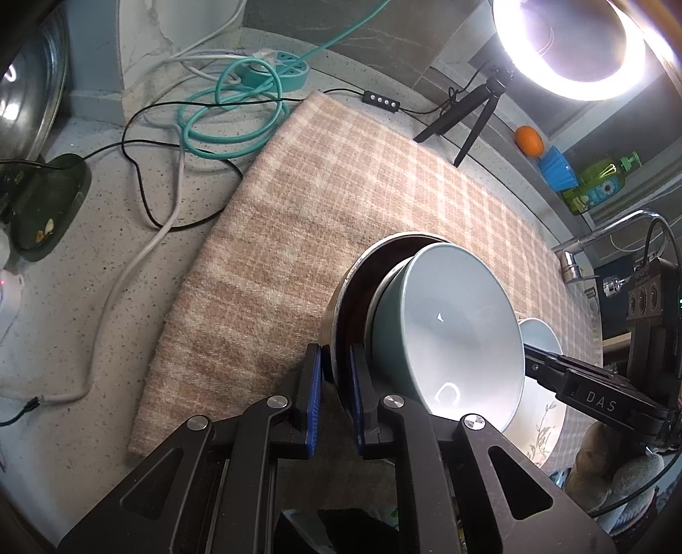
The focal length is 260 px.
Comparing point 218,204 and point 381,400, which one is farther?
point 218,204

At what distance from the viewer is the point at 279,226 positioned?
0.209 metres

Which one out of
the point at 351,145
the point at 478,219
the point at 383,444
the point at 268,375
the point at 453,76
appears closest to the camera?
the point at 383,444

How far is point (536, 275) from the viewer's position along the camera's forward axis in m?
0.352

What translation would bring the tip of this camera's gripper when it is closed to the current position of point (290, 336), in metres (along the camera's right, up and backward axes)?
(-0.034, -0.005, -0.055)

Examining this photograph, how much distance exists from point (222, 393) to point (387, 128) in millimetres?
367

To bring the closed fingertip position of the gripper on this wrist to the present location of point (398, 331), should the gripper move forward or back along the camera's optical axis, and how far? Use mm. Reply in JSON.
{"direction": "back", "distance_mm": 30}

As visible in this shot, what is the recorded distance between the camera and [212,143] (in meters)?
0.244

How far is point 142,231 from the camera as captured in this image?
0.620ft

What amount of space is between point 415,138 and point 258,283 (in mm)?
362

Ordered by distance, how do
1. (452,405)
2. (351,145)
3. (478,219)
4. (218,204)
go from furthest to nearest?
(478,219) > (351,145) > (218,204) > (452,405)

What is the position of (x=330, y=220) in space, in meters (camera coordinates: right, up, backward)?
(-0.006, 0.054, -0.226)

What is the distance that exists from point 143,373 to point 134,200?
165 millimetres

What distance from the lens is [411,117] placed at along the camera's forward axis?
41.2 cm

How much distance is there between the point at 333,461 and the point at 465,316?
0.141 meters

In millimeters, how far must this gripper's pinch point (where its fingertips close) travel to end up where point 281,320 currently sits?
70

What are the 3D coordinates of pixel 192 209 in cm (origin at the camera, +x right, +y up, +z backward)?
(-13.6, 6.9, -21.4)

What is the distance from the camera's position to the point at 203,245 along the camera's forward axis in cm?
17.9

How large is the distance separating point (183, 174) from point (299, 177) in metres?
0.124

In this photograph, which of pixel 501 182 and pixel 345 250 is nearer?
pixel 345 250

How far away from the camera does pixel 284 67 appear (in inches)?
11.61

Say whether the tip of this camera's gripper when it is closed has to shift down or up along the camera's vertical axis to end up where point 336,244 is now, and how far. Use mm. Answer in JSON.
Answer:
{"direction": "up", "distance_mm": 68}

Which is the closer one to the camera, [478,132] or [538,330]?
[538,330]

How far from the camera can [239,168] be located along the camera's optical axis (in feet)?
0.802

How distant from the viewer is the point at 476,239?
301 millimetres

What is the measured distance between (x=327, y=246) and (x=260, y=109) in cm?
23.3

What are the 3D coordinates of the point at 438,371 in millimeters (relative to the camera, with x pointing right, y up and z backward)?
(53, -46, -123)
